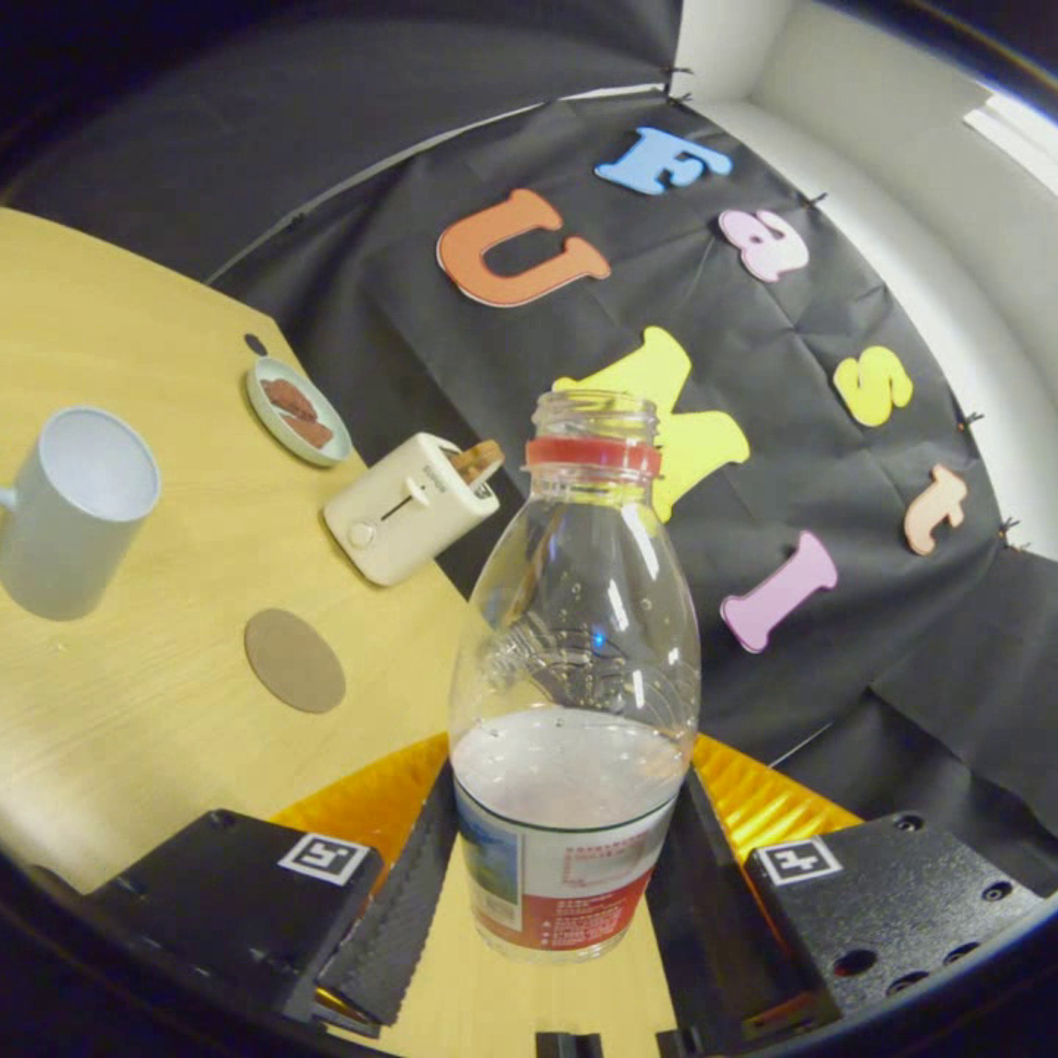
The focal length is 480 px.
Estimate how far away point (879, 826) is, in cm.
6.5
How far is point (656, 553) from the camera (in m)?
0.104
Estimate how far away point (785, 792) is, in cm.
9.4
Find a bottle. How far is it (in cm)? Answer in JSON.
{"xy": [575, 692], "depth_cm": 9.4}
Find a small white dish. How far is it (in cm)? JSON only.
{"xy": [268, 369], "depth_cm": 59.2}
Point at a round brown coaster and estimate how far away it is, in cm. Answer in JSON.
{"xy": [288, 651], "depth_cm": 33.8}
